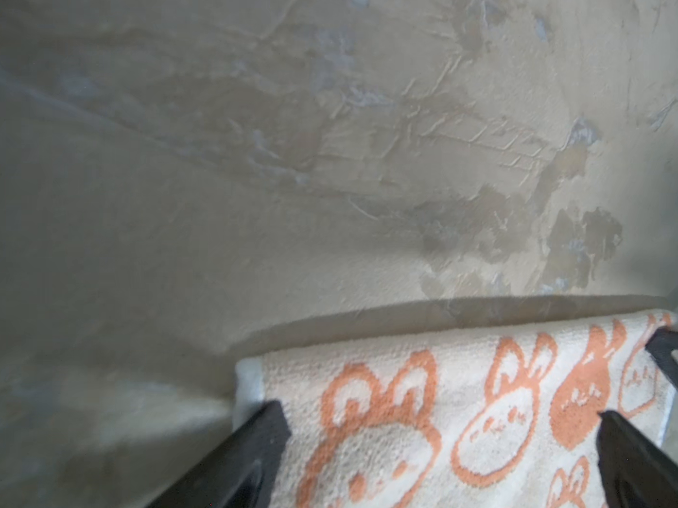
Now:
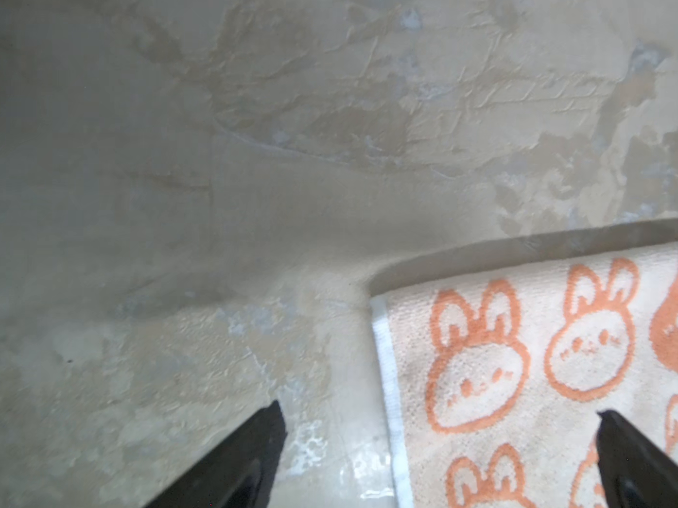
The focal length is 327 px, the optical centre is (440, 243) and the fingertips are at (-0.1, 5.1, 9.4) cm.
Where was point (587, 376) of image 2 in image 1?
[490, 457]
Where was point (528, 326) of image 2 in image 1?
[443, 405]
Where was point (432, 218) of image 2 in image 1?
[337, 266]
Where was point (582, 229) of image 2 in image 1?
[504, 297]
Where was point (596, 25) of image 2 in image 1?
[550, 84]
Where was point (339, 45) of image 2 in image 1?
out of view
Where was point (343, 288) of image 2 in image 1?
[170, 361]
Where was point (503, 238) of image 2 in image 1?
[422, 301]
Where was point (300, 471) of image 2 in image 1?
out of view
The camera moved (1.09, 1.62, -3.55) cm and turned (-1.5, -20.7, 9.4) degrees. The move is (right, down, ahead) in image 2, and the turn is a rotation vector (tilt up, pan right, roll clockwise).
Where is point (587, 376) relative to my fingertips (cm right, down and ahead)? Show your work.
In image 1: (490, 457)
Lens distortion: small
Without the rotation = (490, 457) rotated by (1.5, 20.7, -9.4) degrees = (663, 454)
Shift in y = 454 - 376 = 78 px
Pixels from centre = 454 - 243 = 211 px
Depth = (focal length · move down - pixels from centre · move ahead) / shift = (327 · 1.62 - 211 · (-3.55)) / 78 = (529.74 - (-749.05)) / 78 = 1278.79 / 78 = 16.4 cm
Right of the camera ≈ 7.4 cm
Down from the camera ≈ 6.3 cm
Offset = (right, down, depth) - fingertips = (7.4, 6.3, 16.4) - (-0.1, 5.1, 9.4) = (7.5, 1.2, 7.0) cm
Between the fingers? no
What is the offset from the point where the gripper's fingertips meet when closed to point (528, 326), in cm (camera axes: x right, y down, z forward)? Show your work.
In image 1: (443, 405)
Lens distortion: small
Without the rotation = (443, 405) rotated by (1.5, 20.7, -9.4) degrees = (595, 395)
Shift in y = 395 - 326 = 69 px
Pixels from centre = 395 - 243 = 152 px
Depth = (focal length · move down - pixels from centre · move ahead) / shift = (327 · 1.62 - 152 · (-3.55)) / 69 = (529.74 - (-539.6)) / 69 = 1069.34 / 69 = 15.5 cm
Right of the camera ≈ 4.1 cm
Down from the camera ≈ 3.7 cm
Offset = (right, down, depth) - fingertips = (4.1, 3.7, 15.5) - (-0.1, 5.1, 9.4) = (4.2, -1.4, 6.1) cm
Between the fingers? no
